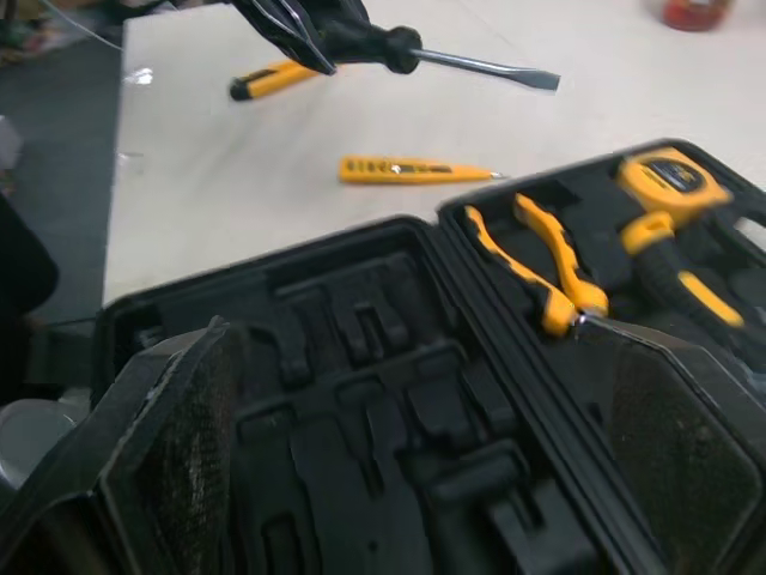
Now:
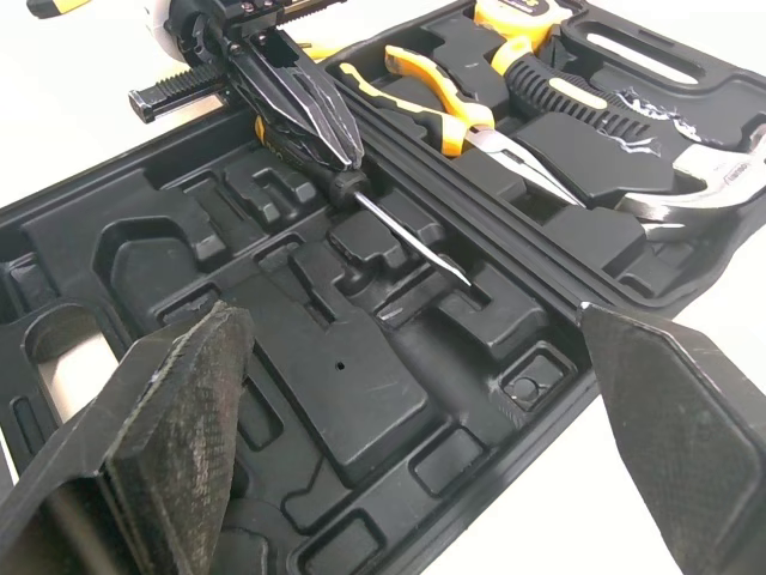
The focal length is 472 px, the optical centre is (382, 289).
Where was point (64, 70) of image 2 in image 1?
[237, 149]
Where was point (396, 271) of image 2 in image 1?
[458, 449]
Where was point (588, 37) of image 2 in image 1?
[743, 227]
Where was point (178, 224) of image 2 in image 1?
[277, 339]
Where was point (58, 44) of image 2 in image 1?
[240, 124]
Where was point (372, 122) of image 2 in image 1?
[478, 278]
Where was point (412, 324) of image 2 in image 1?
[457, 514]
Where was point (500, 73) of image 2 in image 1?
[628, 251]
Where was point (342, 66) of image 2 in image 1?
[467, 209]
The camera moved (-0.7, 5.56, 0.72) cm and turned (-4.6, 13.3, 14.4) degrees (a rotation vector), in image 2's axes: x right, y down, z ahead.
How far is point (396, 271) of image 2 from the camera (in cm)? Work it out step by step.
Same point in image 1: (458, 449)
Lens distortion: small
Corrected for the turn = (458, 449) rotated by (4.6, -13.3, -14.4) degrees = (380, 396)
Shift in y = 396 − 271 = 125 px
Pixels from centre = 396 − 289 = 107 px
Depth = (focal length × move down − pixels from centre × move ahead) ÷ shift = (472 × 5.56 − 107 × 0.72) ÷ 125 = (2624.32 − 77.04) ÷ 125 = 2547.28 ÷ 125 = 20.4 cm
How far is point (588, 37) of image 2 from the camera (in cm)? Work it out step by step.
Same point in image 1: (743, 227)
Lens distortion: too large to triangulate
Depth ≈ 28.9 cm
